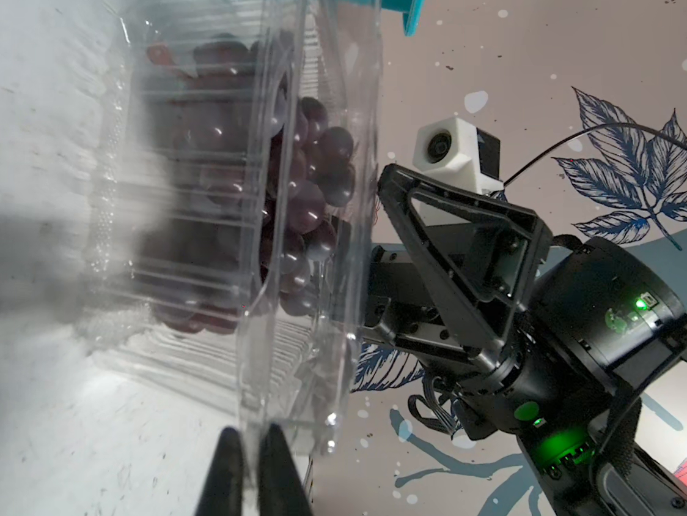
Check the photo: how much farther is pixel column 580, row 70 than pixel column 503, row 209? Reply in plain English.
436 millimetres more distance.
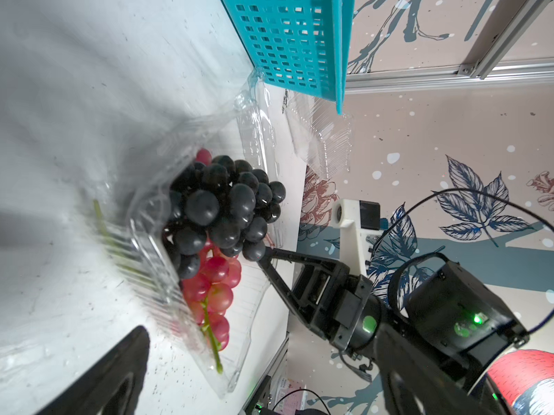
Check the photo: how much farther is pixel column 418, row 182 than pixel column 437, row 280? Reply in plain English.
417 millimetres more distance.
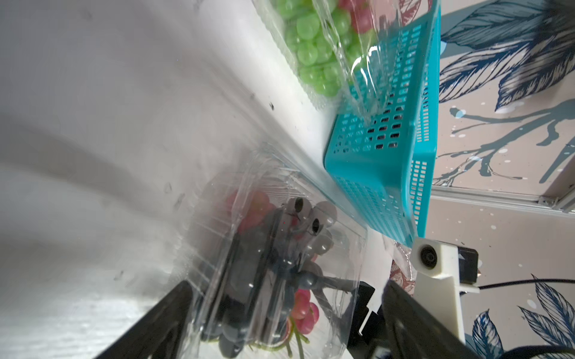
Check the photo: how much farther is pixel column 484, row 234 than pixel column 499, row 40? Reply in plain English.
340 millimetres more distance.
